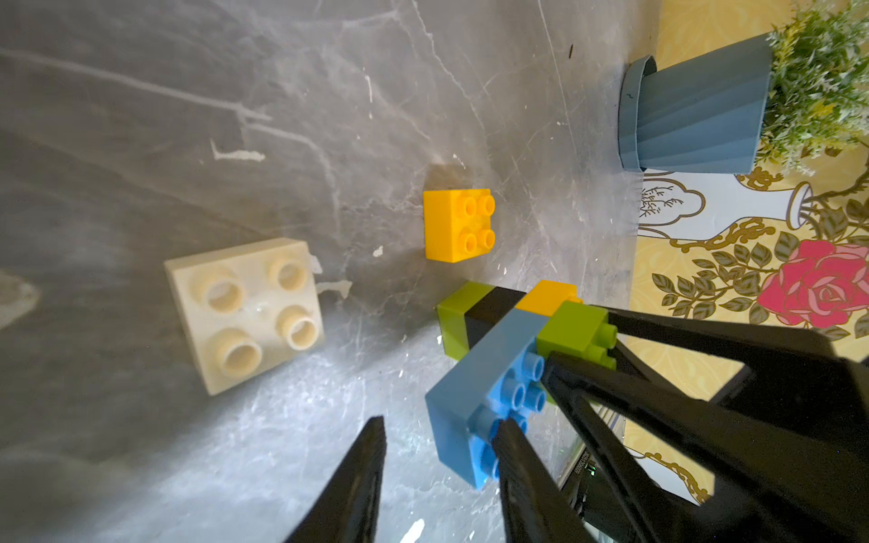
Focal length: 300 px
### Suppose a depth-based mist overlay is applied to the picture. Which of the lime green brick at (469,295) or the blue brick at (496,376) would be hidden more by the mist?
the lime green brick

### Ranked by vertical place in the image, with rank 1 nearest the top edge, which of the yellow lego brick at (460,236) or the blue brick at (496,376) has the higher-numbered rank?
the blue brick

